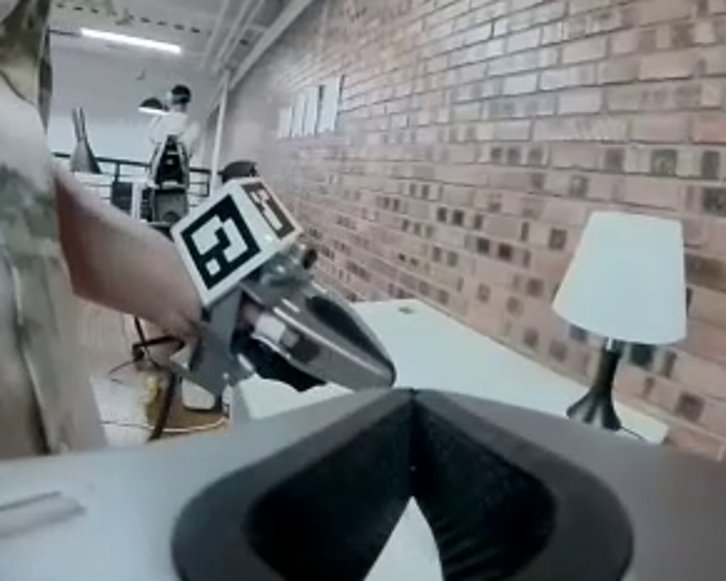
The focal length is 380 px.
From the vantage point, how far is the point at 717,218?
45.0cm

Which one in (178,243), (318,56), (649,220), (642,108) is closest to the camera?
(178,243)

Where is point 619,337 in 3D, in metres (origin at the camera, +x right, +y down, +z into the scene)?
(0.349, 0.080, 0.457)

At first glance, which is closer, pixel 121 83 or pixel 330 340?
pixel 330 340

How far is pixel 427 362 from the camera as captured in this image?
0.81 m

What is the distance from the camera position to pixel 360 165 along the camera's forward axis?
1536 mm

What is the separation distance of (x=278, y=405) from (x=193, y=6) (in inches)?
170.76

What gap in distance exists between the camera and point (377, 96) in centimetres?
139.9

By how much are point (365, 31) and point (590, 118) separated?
1.31m

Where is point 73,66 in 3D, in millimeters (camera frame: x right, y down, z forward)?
(-3828, -2600, 3714)

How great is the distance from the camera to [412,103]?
1182mm

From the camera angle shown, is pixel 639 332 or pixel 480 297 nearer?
pixel 639 332

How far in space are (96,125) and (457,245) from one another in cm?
522.8

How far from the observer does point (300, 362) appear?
0.27 m

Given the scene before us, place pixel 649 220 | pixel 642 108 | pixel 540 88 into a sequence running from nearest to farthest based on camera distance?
pixel 649 220 → pixel 642 108 → pixel 540 88

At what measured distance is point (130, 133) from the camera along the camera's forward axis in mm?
4374

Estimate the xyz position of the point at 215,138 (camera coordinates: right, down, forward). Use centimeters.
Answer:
(-209.1, -201.6, 481.3)

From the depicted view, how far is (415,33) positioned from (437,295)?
94.7 cm

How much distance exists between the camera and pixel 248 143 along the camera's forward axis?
388.3cm

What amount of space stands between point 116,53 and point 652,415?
5.98 meters

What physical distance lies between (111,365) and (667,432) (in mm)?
2308

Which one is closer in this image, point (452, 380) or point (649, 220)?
point (649, 220)

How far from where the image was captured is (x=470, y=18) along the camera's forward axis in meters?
0.90
